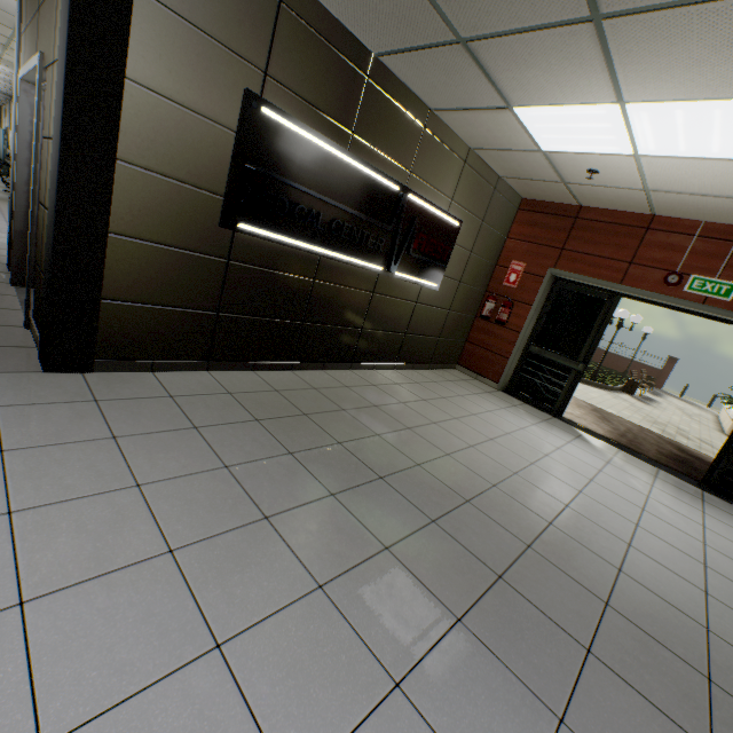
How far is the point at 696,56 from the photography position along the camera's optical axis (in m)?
2.32

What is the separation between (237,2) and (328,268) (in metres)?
2.20

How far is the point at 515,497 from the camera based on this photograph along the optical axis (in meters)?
3.14

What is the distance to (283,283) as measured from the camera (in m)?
3.84

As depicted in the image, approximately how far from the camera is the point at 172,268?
305cm

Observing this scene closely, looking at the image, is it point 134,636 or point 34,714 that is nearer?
point 34,714

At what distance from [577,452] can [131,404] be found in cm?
501

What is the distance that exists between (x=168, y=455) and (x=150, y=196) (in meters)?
1.93

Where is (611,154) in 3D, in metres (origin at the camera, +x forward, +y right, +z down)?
(3.93, 2.62, -2.28)

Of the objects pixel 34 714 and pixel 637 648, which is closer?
pixel 34 714

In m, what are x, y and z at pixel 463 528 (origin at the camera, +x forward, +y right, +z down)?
(2.51, 0.66, 1.11)

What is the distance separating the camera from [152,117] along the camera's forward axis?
2.57 m

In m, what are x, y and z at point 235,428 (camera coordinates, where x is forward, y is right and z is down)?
(2.81, -1.00, 0.48)

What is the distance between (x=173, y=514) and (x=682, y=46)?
13.3 feet

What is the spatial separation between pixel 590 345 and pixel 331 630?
6040mm

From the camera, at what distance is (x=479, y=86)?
3439 millimetres

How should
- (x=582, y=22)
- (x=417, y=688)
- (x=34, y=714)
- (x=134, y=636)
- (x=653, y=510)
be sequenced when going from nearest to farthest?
(x=34, y=714), (x=134, y=636), (x=417, y=688), (x=582, y=22), (x=653, y=510)

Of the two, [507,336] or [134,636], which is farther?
[507,336]

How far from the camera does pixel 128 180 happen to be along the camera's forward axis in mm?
2625

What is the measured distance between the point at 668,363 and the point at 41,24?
1196 inches

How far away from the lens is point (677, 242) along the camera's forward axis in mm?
5074

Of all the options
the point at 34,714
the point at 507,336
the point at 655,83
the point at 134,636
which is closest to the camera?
the point at 34,714

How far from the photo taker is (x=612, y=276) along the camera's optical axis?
5.58 metres
